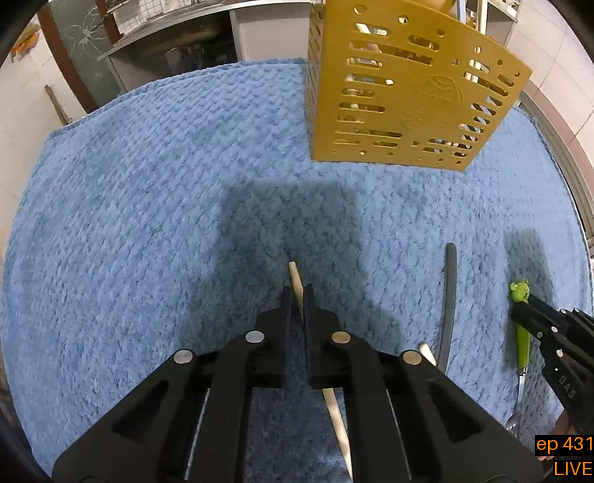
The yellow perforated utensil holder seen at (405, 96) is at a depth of 4 inches.
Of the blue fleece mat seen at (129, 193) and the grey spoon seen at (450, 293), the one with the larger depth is the blue fleece mat.
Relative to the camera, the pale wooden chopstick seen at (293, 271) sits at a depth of 5 inches.
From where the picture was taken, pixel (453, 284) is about 5 inches away.
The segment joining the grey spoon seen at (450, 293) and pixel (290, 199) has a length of 5 inches.
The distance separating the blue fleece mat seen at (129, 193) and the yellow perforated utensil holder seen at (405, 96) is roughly 9 inches.
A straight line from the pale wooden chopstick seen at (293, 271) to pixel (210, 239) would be 2 inches long.
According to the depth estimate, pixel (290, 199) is 6 inches from the camera.
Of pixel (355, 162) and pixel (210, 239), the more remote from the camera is pixel (355, 162).
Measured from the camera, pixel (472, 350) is 4 inches away.
